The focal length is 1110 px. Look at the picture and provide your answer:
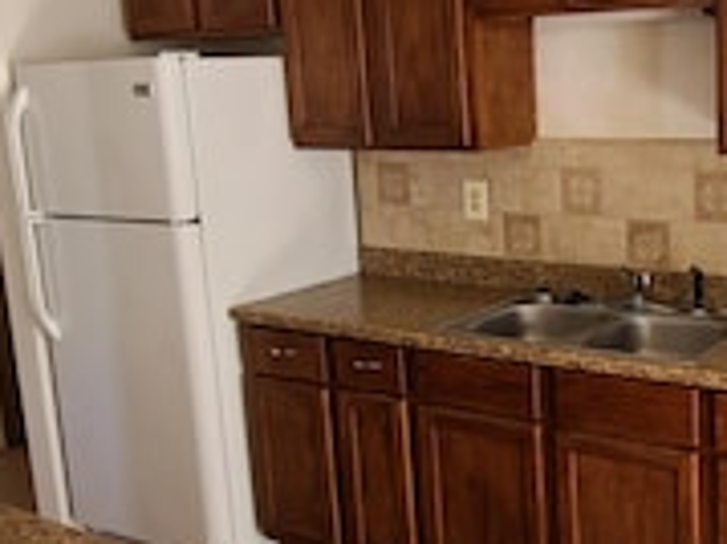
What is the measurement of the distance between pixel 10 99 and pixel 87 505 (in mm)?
1326

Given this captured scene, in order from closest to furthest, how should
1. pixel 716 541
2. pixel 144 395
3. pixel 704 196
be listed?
1. pixel 716 541
2. pixel 704 196
3. pixel 144 395

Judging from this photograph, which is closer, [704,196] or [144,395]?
[704,196]

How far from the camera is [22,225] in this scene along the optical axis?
3.69 metres

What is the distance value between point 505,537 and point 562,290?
78 centimetres

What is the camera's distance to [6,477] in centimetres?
463

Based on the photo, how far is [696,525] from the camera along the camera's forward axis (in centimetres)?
248

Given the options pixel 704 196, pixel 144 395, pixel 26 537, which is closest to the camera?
pixel 26 537

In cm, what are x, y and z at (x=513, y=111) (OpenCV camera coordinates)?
(44, -46, 314)

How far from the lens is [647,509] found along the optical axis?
8.41 feet

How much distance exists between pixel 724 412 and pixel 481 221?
1256mm

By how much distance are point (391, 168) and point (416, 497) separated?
112 cm

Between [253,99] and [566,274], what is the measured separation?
1.07 m

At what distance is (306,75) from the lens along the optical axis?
3373 millimetres

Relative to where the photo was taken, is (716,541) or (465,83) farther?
(465,83)

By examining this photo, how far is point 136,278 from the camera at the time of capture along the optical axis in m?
3.42

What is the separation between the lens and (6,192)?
149 inches

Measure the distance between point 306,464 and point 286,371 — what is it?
0.28 meters

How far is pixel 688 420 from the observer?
8.01 feet

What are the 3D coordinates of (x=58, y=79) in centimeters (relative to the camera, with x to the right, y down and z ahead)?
(-86, -56, 345)

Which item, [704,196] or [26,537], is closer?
[26,537]

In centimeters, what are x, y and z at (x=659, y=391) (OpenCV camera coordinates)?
(69, 28, 247)

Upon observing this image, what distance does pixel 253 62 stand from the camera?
3.42 metres
